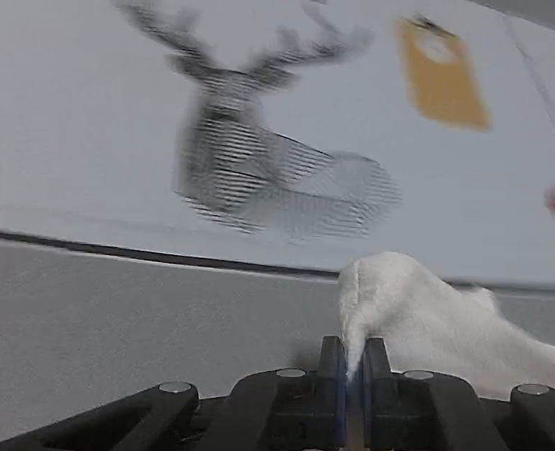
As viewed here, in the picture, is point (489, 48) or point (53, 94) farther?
point (489, 48)

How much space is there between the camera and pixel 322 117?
33.6cm

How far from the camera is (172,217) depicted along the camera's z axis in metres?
0.273

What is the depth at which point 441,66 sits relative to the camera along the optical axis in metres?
0.396

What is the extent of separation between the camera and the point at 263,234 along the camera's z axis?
0.278 meters

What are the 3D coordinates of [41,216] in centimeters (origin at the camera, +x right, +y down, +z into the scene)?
(-12.4, -0.4, 25.9)

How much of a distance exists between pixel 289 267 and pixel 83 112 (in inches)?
6.12

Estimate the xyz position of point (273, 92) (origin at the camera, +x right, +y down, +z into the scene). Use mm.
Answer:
(-3, -86, 341)

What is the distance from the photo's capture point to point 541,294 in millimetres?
286

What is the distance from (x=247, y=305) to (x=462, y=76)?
0.870 ft

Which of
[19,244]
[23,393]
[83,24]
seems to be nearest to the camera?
[23,393]

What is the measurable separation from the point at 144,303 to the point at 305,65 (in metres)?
0.206

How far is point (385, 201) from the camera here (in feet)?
1.001

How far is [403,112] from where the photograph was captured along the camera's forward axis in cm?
35.4

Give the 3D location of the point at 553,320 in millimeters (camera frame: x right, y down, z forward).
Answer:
(159, 57, 277)

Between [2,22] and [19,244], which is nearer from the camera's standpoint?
[19,244]

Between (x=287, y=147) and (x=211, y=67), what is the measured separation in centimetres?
8.2

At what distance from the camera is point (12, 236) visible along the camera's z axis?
0.249m

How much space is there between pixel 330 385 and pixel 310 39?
323mm

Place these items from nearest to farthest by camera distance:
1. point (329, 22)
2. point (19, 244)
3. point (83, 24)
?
1. point (19, 244)
2. point (83, 24)
3. point (329, 22)

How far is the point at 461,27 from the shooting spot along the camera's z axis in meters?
0.441

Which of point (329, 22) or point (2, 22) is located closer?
point (2, 22)

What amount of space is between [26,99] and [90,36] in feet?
0.233
